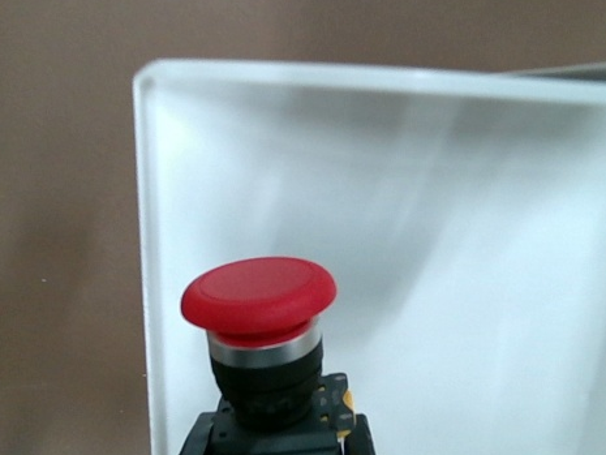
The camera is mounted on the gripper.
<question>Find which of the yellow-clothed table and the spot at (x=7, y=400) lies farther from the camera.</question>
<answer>can't see any yellow-clothed table</answer>
